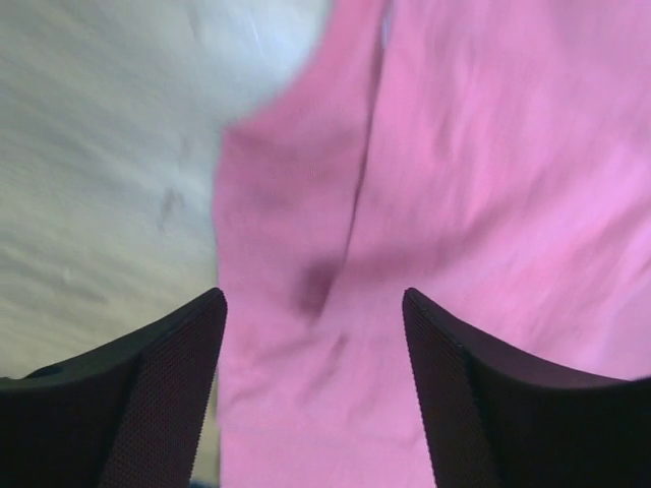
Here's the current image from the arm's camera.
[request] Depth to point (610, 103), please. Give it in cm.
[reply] 20.0
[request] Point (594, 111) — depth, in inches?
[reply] 8.0
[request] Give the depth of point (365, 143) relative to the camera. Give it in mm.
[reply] 208
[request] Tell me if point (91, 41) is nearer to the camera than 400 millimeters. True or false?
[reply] True
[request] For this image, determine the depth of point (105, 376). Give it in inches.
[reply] 2.8
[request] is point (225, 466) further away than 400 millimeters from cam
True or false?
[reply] False
